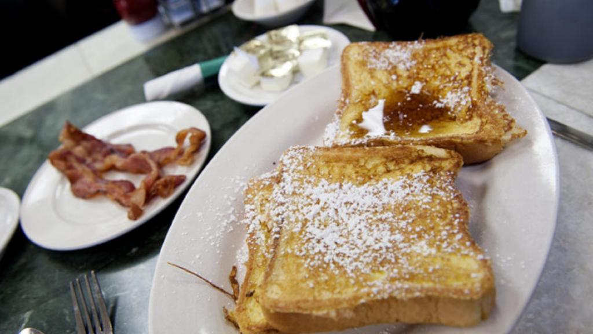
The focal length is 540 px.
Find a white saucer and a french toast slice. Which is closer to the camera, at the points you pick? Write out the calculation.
White saucer: at (101, 211), depth ≈ 39.1 cm
French toast slice: at (373, 242), depth ≈ 28.4 cm
Comparison: 28.4 < 39.1
Closer to the camera: french toast slice
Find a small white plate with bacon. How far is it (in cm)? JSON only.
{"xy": [113, 174], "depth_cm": 42.4}
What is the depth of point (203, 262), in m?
0.315
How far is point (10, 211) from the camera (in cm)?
41.3
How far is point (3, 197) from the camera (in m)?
0.429
